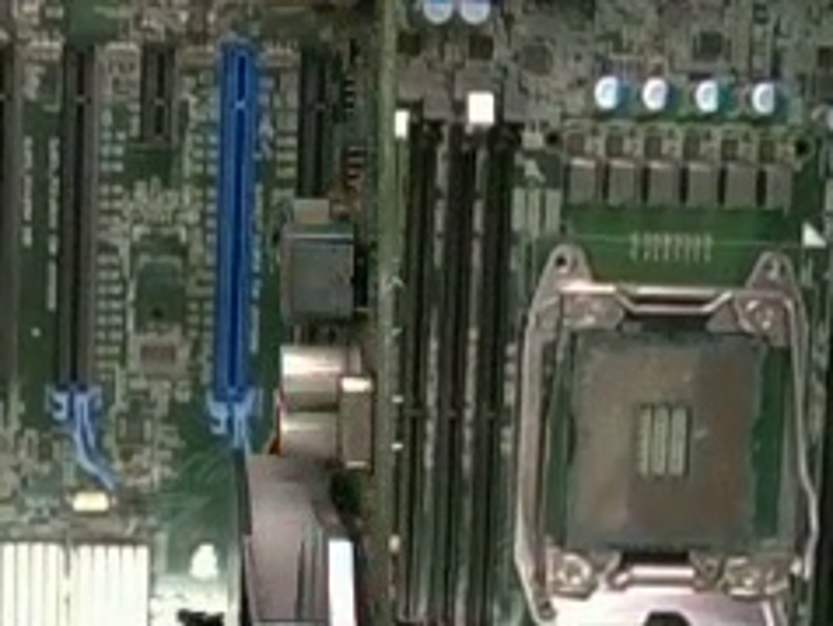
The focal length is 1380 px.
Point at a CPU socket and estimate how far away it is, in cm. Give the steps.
Location: (666, 494)
Endpoints: (665, 285), (665, 617)
Size in the image = 617 − 285 = 332 px
Actual size ≈ 8.8 cm
Distance from the camera = focal length × actual size ÷ size in the image = 1380 × 8.8 ÷ 332 = 36.6 cm
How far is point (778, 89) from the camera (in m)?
0.362
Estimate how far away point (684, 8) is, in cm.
36.2
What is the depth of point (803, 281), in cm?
36.7
